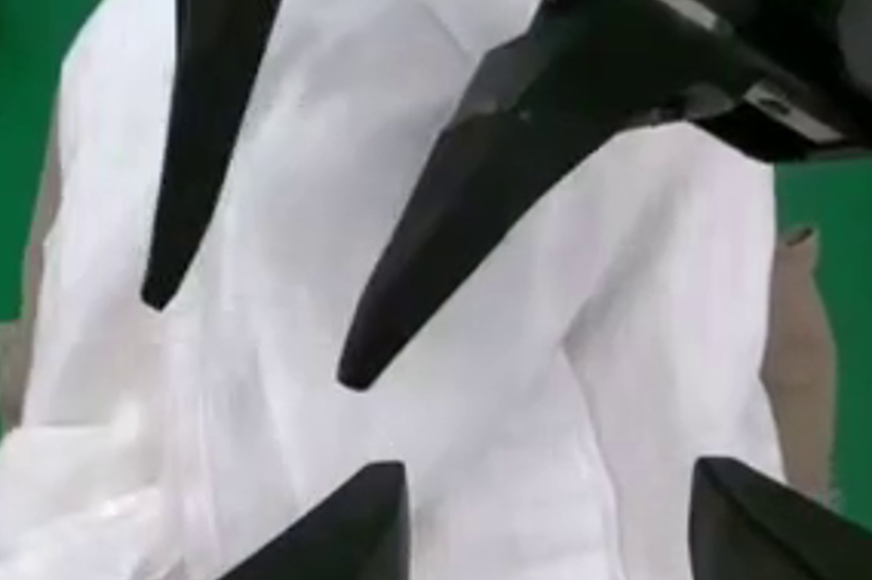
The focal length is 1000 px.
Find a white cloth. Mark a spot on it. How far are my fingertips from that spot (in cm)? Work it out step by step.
Where the fingertips would meet: pixel (544, 527), depth ≈ 10.9 cm
White cloth: pixel (572, 382), depth ≈ 29.0 cm
Ahead = object depth - fingertip depth = 29.0 - 10.9 = 18.1 cm
Right of the fingertips ≈ 2.6 cm
Down from the fingertips ≈ -1.1 cm
Straight-line distance = √(ahead² + right² + down²) = √(18.1² + 2.6² + (-1.1)²) = 18.3 cm
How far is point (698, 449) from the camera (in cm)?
29.1
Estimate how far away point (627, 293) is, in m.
0.30
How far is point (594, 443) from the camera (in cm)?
28.4
